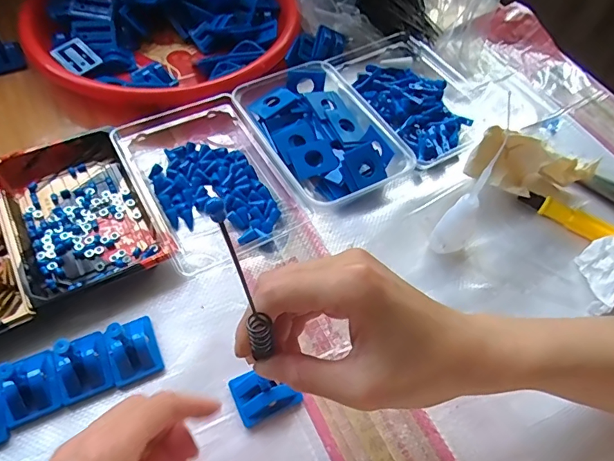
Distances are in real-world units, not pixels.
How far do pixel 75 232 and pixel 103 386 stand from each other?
0.136m

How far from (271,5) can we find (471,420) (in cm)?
50.7

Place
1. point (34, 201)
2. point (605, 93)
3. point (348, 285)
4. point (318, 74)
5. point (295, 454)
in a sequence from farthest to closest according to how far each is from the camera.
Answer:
point (605, 93)
point (318, 74)
point (34, 201)
point (295, 454)
point (348, 285)

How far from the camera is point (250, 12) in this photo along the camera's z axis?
536mm

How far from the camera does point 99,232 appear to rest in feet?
1.266

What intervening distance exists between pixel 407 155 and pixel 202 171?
19.1 centimetres

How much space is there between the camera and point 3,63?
0.497 m

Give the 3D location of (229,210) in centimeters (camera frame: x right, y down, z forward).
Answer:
(-6.9, -1.8, 40.2)

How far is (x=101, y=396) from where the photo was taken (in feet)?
1.029

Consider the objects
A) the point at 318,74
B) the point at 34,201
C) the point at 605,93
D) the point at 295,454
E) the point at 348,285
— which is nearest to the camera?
the point at 348,285

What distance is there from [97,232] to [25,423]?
0.151 meters

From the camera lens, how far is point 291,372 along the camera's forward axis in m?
0.233

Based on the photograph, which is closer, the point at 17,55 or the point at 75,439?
the point at 75,439

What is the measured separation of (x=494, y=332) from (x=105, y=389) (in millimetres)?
256

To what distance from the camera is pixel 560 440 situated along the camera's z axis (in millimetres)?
316

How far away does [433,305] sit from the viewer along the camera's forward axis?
24.2 centimetres

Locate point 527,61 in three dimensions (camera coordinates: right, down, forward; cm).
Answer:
(27.1, -20.8, 56.1)

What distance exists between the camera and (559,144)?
481 millimetres

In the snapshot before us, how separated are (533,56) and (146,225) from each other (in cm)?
50.2

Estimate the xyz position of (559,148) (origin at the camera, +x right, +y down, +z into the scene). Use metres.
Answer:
(0.265, -0.086, 0.479)

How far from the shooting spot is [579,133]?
0.493 meters

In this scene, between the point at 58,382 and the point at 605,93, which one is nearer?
the point at 58,382

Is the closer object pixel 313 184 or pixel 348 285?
pixel 348 285
